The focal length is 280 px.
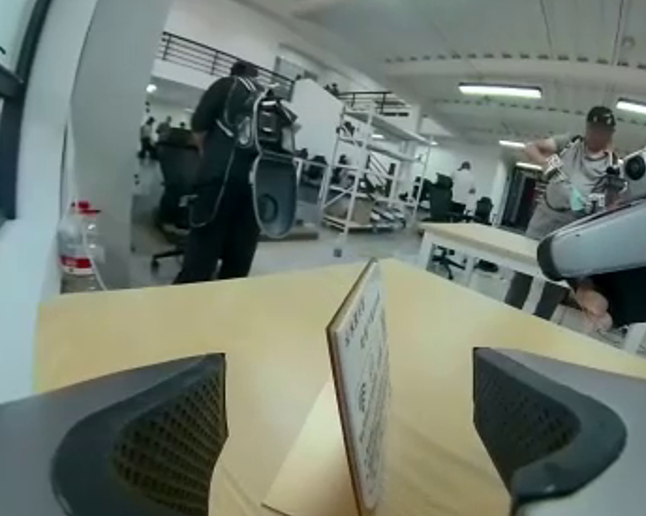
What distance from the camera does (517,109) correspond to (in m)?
4.02

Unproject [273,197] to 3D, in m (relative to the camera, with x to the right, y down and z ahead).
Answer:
(-0.268, -0.315, 1.485)

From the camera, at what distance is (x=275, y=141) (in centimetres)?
148.2

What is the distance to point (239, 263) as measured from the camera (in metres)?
1.79

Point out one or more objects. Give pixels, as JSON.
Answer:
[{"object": "card stand", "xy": [359, 391]}]

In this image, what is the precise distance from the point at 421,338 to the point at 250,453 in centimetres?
23.9

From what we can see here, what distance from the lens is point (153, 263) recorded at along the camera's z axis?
1852 mm

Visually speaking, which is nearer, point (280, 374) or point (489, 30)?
point (280, 374)

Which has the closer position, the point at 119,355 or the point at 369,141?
the point at 119,355

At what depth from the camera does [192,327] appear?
267mm

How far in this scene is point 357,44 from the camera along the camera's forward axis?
3392 mm

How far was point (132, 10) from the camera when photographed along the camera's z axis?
107.5 centimetres

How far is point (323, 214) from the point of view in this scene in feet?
14.37

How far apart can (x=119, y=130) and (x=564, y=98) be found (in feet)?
17.50

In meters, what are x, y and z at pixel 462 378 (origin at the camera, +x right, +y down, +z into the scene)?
(0.144, 0.131, 0.272)

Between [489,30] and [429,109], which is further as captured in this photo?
[429,109]

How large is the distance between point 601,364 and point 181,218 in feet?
6.78

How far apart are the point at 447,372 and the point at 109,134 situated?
182.2 centimetres
